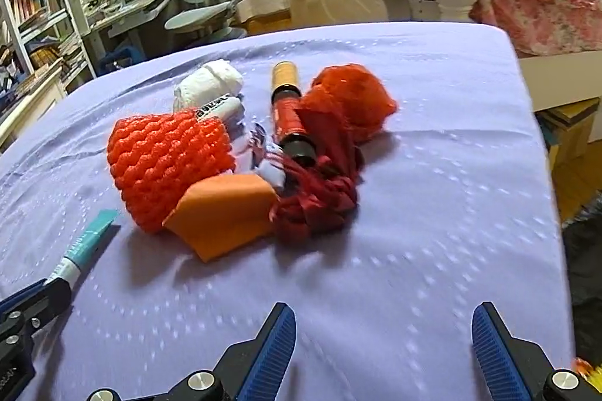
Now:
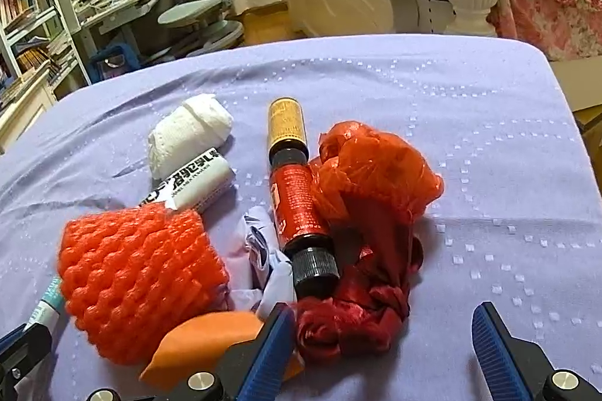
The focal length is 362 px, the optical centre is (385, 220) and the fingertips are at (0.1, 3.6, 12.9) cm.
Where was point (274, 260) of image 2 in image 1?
[270, 148]
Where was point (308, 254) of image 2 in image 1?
[295, 145]
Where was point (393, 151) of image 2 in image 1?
[359, 74]
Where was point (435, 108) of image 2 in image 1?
[404, 68]
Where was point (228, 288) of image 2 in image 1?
[235, 171]
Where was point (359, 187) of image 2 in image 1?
[335, 98]
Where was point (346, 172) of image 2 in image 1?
[326, 89]
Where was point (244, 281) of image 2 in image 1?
[247, 166]
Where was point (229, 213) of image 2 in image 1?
[238, 138]
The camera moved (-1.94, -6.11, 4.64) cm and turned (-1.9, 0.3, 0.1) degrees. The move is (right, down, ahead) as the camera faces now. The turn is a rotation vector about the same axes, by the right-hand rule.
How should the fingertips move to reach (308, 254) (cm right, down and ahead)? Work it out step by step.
In image 1: (295, 145)
Lens distortion: small
With the camera's turn undone = (295, 145) rotated by (1.9, -0.3, -0.1) degrees = (292, 132)
Disparity in y = 132 − 254 = -122 px
Pixels from centre = 132 − 220 = -88 px
Depth = (focal length × move down − pixels from centre × move ahead) ÷ disparity = (362 × (-6.11) − (-88) × 4.64) ÷ (-122) = (-2211.82 − (-408.32)) ÷ (-122) = -1803.5 ÷ (-122) = 14.8 cm
Right of the camera = (x − centre x) × depth ÷ focal length = (308 − 385) × 14.8 ÷ 362 = -3.1 cm
Down from the camera = (y − centre y) × depth ÷ focal length = (254 − 220) × 14.8 ÷ 362 = 1.4 cm
Offset = (right, down, depth) − fingertips = (-3.1, 1.4, 14.8) − (0.1, 3.6, 12.9) = (-3.2, -2.2, 1.9) cm
Between the fingers? no
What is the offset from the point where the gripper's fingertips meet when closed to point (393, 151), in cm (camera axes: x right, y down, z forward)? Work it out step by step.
In image 1: (359, 74)
Lens distortion: too large to triangulate
Estimated depth ≈ 14.1 cm
Right of the camera = (x − centre x) × depth ÷ focal length = (393 − 385) × 14.1 ÷ 362 = 0.3 cm
Down from the camera = (y − centre y) × depth ÷ focal length = (151 − 220) × 14.1 ÷ 362 = -2.7 cm
Offset = (right, down, depth) − fingertips = (0.3, -2.7, 14.1) − (0.1, 3.6, 12.9) = (0.2, -6.3, 1.2) cm
Between the fingers? no
